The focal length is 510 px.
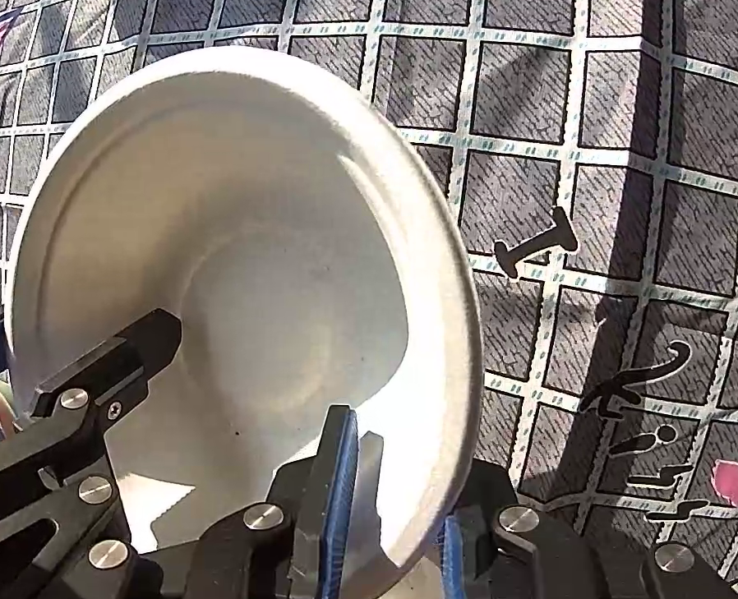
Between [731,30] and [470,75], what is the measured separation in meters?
0.11

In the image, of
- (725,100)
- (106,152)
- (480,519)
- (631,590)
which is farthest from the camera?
(725,100)

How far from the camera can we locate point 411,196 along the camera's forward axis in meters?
0.08

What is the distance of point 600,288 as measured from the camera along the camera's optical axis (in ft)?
0.54

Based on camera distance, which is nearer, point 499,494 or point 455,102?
point 499,494

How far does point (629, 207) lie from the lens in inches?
6.33

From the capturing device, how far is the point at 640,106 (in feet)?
0.51

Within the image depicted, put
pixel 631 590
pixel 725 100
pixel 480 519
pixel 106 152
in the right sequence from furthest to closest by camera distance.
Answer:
1. pixel 725 100
2. pixel 106 152
3. pixel 480 519
4. pixel 631 590

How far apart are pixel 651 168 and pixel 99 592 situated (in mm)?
197

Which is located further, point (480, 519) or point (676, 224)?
point (676, 224)

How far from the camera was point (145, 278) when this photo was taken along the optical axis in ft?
0.48

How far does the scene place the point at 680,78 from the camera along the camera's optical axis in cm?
15.4

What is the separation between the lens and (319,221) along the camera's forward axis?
0.13m

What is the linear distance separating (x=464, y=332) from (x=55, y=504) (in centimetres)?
7.8

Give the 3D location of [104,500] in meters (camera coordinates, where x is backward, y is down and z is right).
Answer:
(-0.077, 0.036, -0.047)

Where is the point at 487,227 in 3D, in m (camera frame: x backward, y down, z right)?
(-0.185, -0.027, 0.044)

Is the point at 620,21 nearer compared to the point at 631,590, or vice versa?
the point at 631,590

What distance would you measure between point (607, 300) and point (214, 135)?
13.7 centimetres

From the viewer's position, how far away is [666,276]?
0.17 m

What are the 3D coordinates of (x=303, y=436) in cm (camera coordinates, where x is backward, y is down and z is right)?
(-14.0, 3.9, -1.9)

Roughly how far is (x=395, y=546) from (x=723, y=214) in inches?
6.64

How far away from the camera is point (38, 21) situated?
0.820 feet

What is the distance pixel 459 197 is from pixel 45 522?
168mm
